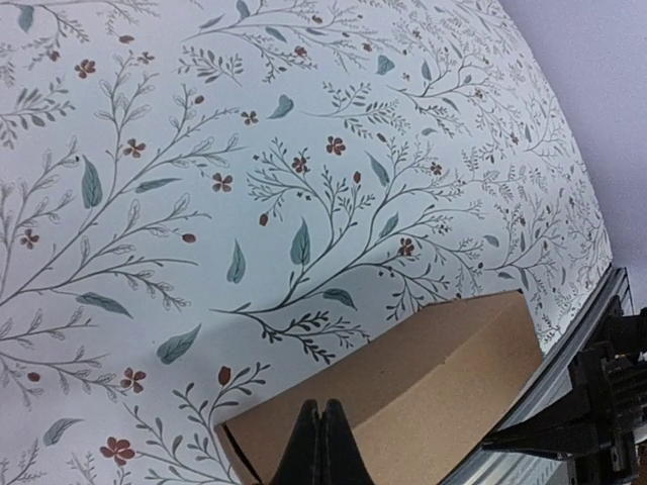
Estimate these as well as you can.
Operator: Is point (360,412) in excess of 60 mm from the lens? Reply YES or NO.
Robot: YES
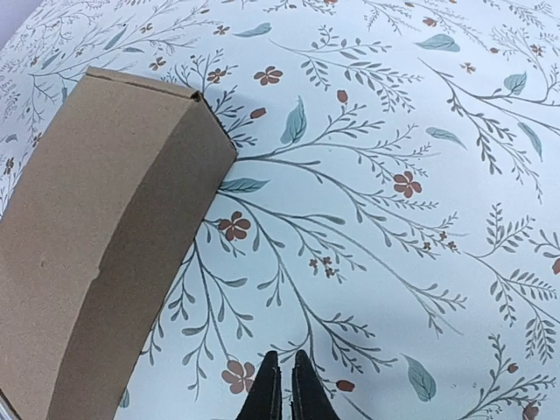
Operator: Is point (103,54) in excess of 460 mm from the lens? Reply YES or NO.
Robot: NO
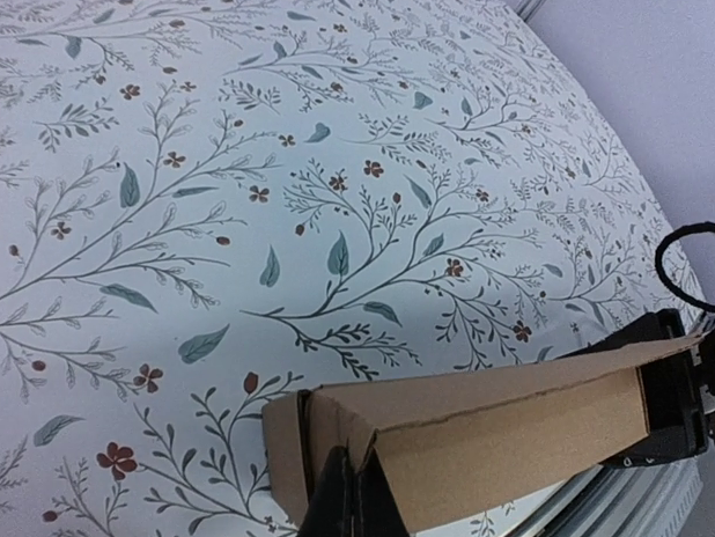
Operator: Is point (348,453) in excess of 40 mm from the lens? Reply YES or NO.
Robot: YES
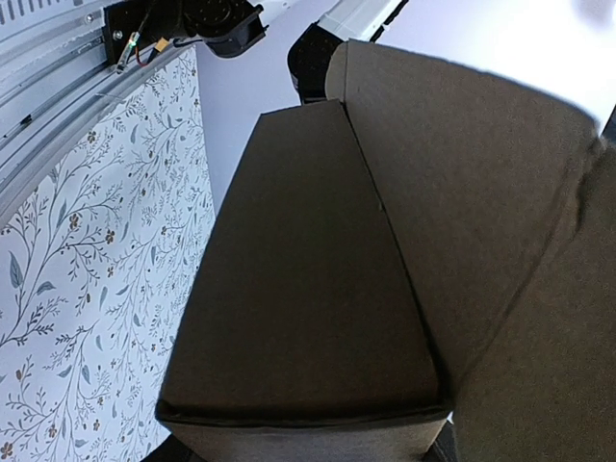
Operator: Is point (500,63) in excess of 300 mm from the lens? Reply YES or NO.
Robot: YES
